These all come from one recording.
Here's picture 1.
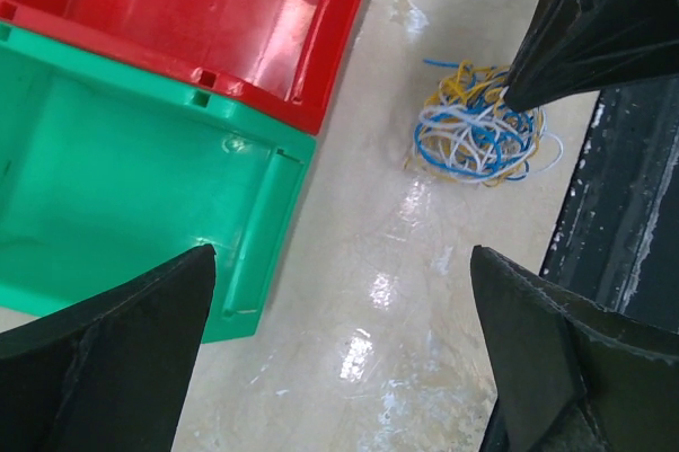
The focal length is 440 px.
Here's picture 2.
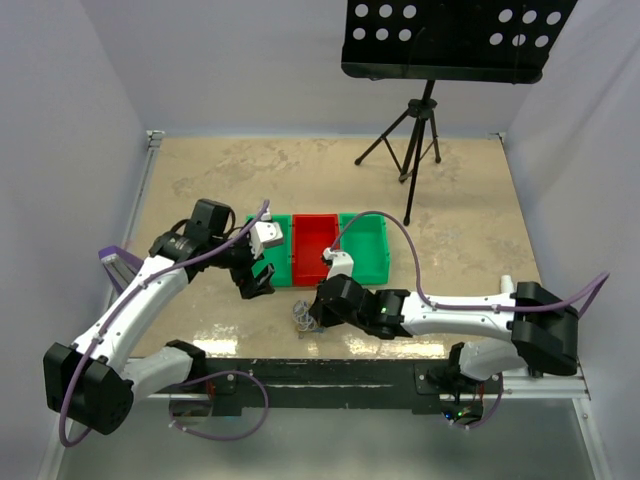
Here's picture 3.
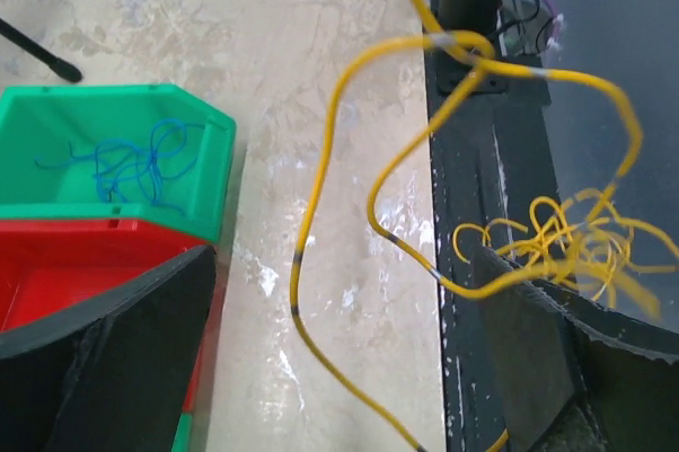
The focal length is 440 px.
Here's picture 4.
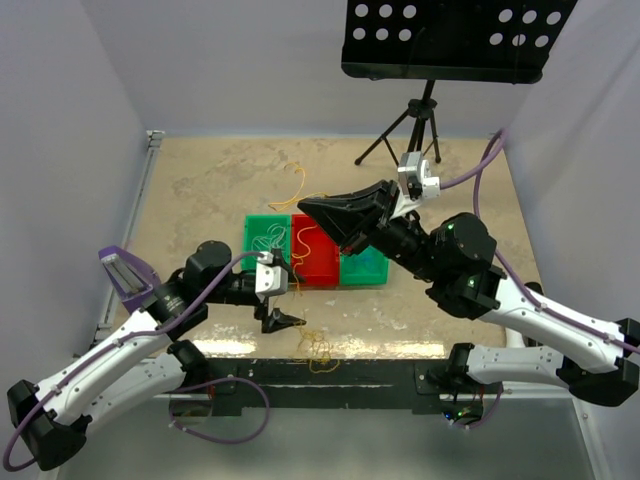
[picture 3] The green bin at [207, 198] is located 23.9 cm from the end effector's fingertips.
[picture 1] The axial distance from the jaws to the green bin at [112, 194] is 9.5 cm.
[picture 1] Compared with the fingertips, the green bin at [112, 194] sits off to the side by 14.7 cm to the left.
